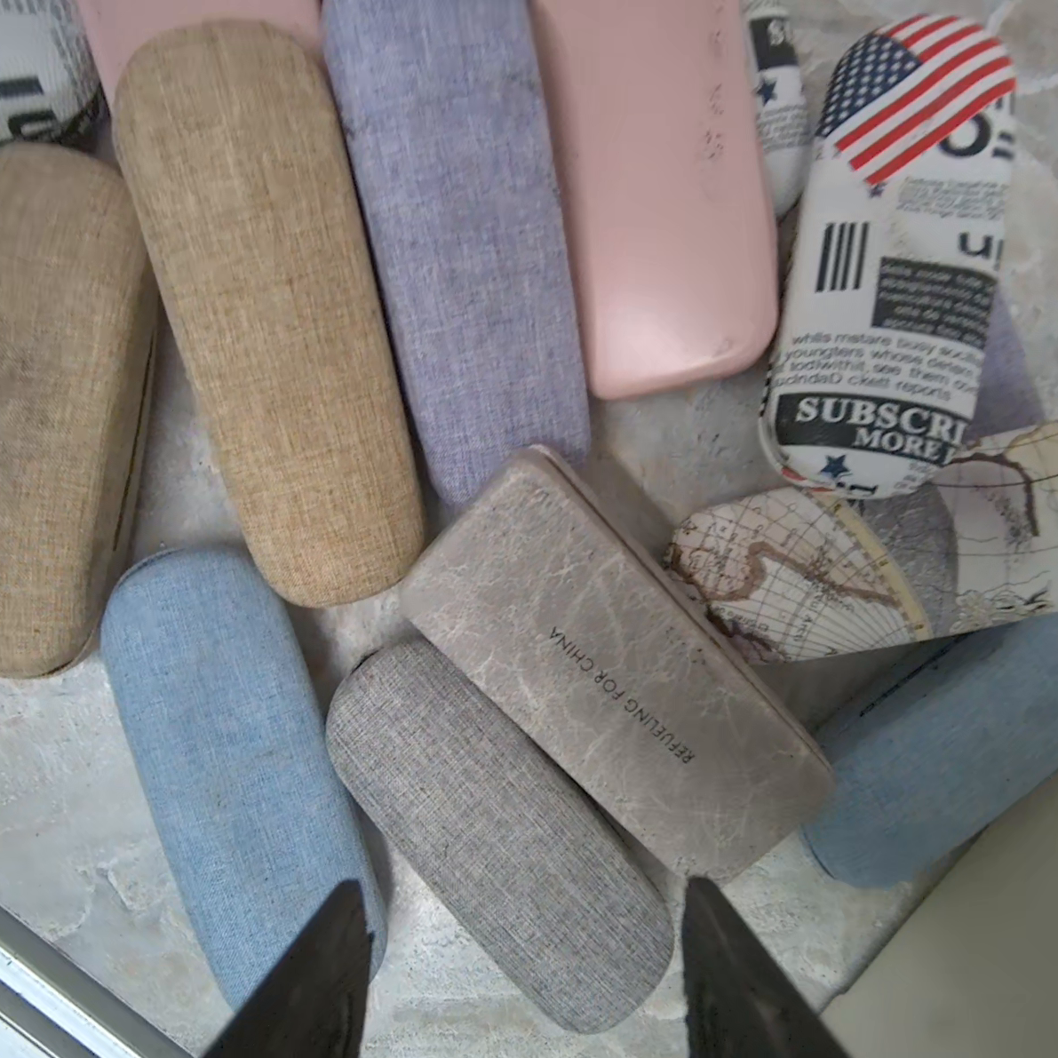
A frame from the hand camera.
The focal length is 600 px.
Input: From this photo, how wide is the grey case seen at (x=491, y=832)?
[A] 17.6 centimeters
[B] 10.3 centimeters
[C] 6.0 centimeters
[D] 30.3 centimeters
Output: [C] 6.0 centimeters
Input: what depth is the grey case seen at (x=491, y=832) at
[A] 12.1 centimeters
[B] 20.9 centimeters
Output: [B] 20.9 centimeters
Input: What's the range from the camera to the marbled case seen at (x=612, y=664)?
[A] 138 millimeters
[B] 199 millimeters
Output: [B] 199 millimeters
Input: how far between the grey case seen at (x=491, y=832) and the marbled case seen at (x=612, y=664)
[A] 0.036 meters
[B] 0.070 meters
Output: [B] 0.070 meters
